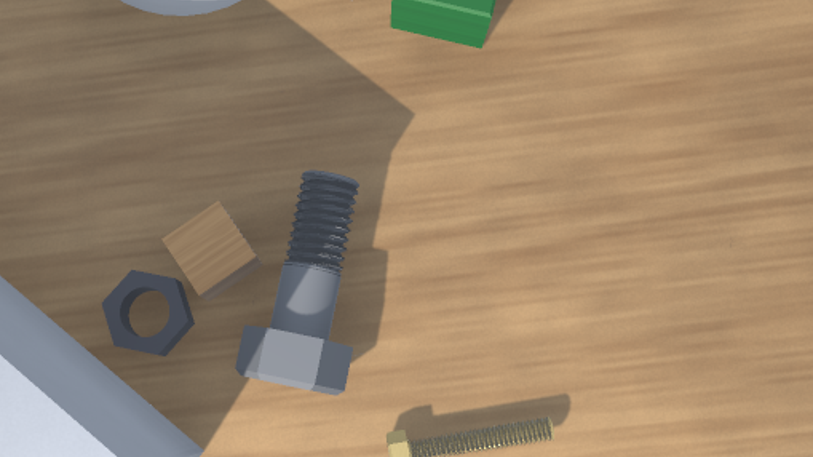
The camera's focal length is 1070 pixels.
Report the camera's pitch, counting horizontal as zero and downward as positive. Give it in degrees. 81
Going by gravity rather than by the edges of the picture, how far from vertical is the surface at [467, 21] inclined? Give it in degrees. 0
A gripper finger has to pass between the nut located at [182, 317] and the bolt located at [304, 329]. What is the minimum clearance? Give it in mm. 19
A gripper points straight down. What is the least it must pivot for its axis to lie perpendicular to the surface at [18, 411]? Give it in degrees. 0
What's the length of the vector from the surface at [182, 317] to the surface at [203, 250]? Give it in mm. 24
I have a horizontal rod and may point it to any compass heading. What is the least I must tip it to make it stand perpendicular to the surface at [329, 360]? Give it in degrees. 30
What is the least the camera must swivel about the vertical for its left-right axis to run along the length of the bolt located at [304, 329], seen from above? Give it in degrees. 79
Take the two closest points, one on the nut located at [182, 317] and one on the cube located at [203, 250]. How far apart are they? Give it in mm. 4
